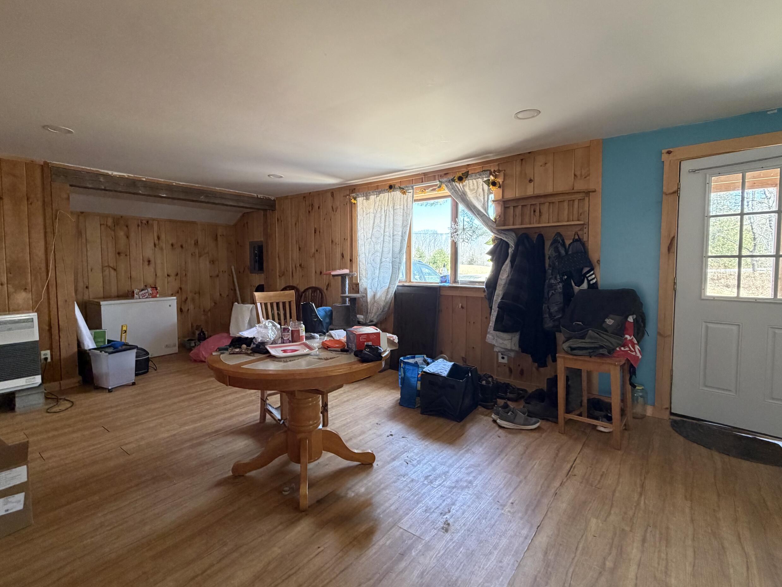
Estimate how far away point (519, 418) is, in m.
2.921
